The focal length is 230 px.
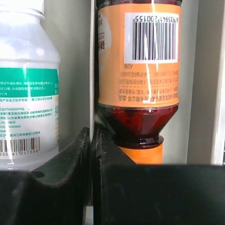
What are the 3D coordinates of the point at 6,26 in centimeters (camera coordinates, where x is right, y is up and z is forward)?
(-5.2, 4.2, 11.0)

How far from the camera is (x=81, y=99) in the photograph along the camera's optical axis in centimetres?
15.5

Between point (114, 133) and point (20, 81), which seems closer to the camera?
point (20, 81)

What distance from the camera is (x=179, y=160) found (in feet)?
0.549

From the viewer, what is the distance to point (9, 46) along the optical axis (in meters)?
0.106

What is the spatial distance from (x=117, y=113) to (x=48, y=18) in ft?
0.259

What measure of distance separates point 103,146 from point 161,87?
39 mm

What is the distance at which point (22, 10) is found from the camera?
0.111 metres

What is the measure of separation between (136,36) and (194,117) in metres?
0.074

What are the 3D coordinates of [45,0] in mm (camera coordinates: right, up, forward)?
(-42, 71, 140)

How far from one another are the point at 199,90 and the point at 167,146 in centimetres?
4.6

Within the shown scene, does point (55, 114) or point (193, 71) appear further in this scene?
point (193, 71)

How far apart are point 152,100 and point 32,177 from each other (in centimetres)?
8.5

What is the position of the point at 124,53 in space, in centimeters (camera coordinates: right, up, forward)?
(0.6, 2.8, 10.8)

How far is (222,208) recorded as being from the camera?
0.031 metres

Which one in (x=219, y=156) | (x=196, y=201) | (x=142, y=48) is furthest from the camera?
(x=219, y=156)

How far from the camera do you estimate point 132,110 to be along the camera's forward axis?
0.112m

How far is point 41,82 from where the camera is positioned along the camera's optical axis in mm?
114

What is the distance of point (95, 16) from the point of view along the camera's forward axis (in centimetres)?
12.4

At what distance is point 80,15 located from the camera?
0.143m

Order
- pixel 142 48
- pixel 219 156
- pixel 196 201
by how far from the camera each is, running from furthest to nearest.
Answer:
1. pixel 219 156
2. pixel 142 48
3. pixel 196 201

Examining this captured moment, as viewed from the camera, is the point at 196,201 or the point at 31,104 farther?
the point at 31,104
